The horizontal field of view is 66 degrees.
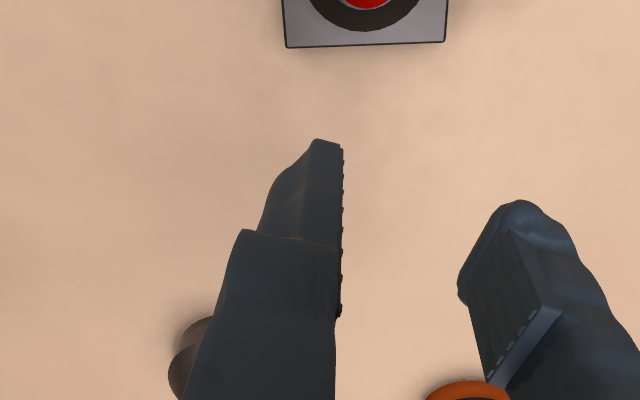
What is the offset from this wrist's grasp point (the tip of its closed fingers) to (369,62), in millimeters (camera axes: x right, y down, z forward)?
(28, -86, 164)

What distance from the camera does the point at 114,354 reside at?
47.3cm

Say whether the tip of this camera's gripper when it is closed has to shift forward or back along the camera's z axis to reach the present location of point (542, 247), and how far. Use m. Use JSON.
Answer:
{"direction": "back", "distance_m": 0.023}

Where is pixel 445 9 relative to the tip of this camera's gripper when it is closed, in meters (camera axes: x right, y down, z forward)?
(0.067, -0.104, 0.123)

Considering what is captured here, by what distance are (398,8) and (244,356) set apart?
218mm

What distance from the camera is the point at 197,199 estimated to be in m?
0.376

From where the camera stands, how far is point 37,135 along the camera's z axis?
0.355 metres

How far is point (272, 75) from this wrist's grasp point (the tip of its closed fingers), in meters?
0.193

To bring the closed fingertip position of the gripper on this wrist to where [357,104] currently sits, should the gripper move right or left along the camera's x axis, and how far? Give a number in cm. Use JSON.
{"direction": "right", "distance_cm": 2.2}

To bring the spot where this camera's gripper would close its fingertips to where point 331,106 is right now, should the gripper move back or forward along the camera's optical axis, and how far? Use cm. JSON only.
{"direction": "forward", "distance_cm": 18.1}

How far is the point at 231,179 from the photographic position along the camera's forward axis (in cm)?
36.5

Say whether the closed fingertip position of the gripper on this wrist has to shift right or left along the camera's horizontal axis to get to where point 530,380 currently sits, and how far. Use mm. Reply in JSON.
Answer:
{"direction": "right", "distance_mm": 44}

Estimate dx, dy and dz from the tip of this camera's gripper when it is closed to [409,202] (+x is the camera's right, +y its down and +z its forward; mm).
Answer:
(64, 5, 217)

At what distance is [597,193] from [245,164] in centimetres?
25.6

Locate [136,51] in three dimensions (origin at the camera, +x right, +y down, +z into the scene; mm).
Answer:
(-120, -97, 320)

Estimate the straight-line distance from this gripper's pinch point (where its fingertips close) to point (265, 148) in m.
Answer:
0.207

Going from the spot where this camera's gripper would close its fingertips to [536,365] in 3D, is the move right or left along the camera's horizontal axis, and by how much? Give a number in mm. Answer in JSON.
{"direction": "right", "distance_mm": 45}

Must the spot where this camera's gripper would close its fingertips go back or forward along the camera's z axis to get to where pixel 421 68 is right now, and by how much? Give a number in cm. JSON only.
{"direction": "forward", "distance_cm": 16.5}

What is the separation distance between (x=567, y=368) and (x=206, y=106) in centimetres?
28.7

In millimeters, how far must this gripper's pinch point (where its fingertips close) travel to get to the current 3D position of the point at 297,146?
202
